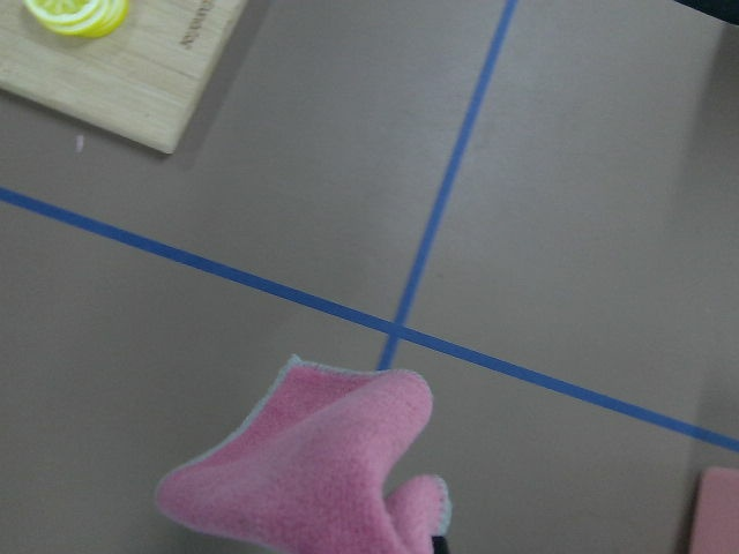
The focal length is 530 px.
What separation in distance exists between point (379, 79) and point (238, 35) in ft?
0.420

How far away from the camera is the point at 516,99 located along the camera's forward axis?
48.9cm

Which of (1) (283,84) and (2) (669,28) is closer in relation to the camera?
(1) (283,84)

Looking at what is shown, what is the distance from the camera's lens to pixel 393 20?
486 mm

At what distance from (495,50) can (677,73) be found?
182 millimetres

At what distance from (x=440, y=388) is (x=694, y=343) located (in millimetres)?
235

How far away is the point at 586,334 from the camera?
0.463 metres

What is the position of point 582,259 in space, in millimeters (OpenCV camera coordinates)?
(187, -14, 473)

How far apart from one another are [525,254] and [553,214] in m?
0.046

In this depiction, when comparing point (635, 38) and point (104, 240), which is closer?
point (104, 240)

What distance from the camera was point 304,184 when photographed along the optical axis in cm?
45.3

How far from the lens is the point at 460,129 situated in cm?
47.8

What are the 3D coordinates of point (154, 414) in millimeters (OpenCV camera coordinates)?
(-167, 108, 412)

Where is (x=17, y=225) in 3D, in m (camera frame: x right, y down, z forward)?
(-0.279, -0.039, 0.421)

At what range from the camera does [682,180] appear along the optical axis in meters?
0.497

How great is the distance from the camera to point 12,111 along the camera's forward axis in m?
0.434

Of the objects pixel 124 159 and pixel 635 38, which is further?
pixel 635 38

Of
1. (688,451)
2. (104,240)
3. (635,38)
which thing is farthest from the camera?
(635,38)

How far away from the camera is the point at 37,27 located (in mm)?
430

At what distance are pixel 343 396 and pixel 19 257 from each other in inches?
12.93

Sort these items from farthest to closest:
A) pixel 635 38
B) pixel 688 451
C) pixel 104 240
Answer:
pixel 635 38 → pixel 688 451 → pixel 104 240

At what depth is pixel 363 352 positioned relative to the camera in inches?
17.26

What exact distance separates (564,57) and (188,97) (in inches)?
13.47
